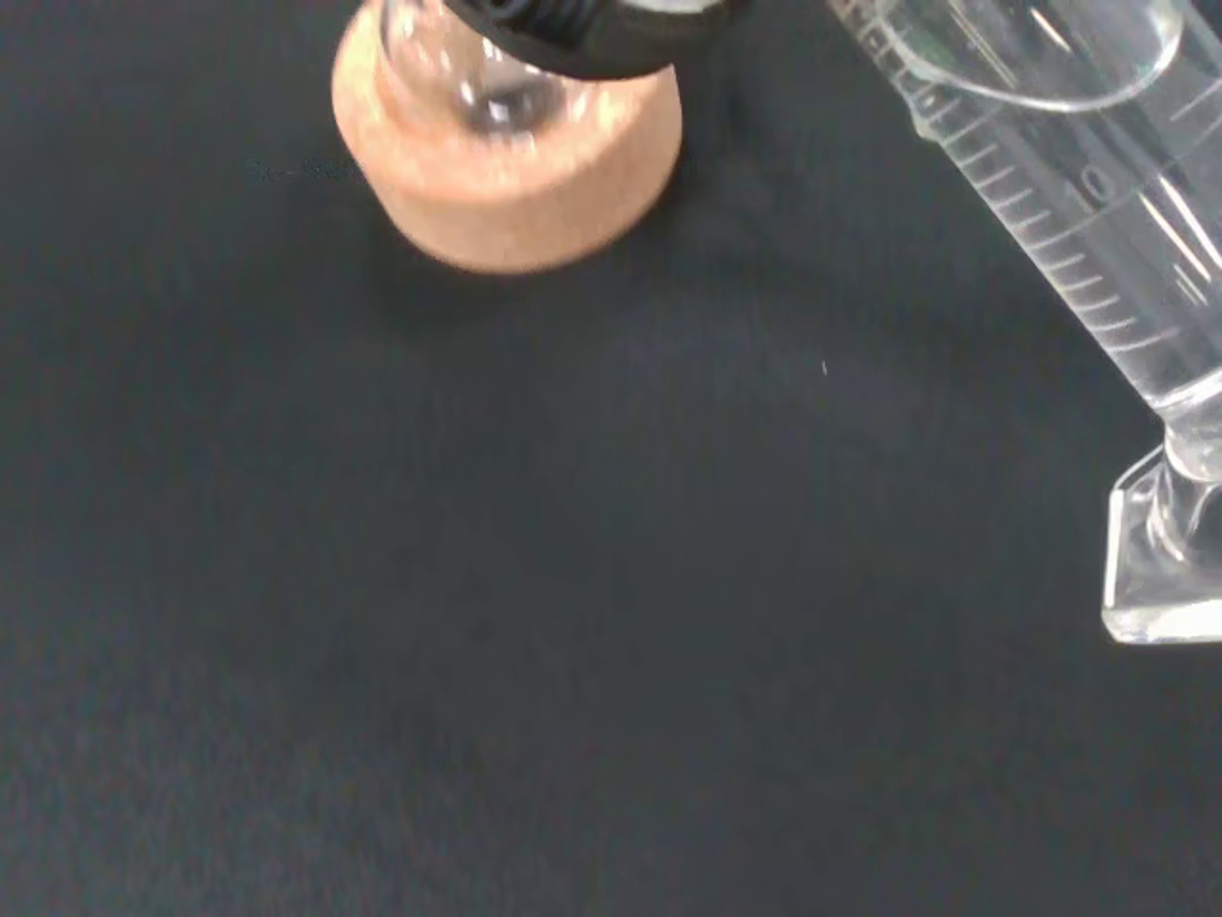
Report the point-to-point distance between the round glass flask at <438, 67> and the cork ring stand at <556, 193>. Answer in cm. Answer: 3.5 centimetres
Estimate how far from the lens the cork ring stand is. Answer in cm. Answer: 25.5 centimetres
